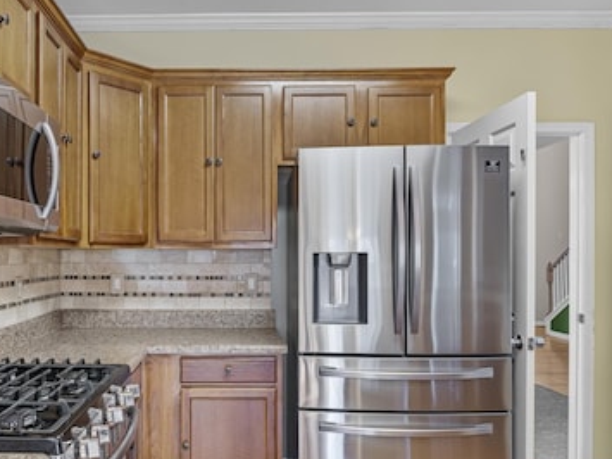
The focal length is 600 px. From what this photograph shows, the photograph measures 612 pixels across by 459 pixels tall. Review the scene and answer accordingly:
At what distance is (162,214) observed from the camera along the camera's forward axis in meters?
3.15

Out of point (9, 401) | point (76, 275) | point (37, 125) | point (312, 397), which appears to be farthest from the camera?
point (76, 275)

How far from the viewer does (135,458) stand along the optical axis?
2102mm

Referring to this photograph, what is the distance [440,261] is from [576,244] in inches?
58.6

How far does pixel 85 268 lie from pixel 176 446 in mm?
1195

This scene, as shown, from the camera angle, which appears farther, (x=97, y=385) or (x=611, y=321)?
(x=611, y=321)

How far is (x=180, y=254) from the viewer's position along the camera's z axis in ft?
11.3

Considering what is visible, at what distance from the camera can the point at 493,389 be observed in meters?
2.73

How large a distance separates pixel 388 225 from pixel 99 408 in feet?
4.94

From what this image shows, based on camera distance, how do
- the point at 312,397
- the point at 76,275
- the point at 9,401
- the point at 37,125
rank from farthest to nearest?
the point at 76,275 → the point at 312,397 → the point at 37,125 → the point at 9,401

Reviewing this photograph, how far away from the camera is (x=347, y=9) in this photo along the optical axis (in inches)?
141

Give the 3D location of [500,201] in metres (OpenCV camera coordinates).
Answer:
(0.82, -0.12, 2.75)

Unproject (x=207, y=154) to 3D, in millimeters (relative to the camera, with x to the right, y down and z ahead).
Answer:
(-533, -399, 3203)

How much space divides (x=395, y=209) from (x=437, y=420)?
93cm

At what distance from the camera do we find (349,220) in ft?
8.88

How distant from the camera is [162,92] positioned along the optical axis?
126 inches

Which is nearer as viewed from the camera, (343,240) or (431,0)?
(343,240)

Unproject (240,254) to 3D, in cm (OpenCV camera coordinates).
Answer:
(-39, 15, 351)

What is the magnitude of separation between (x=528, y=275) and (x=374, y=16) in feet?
5.81

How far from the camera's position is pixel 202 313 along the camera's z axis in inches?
136

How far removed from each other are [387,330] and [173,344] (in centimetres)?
101

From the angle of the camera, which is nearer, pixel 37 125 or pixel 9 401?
pixel 9 401

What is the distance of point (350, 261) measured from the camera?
2.72 m
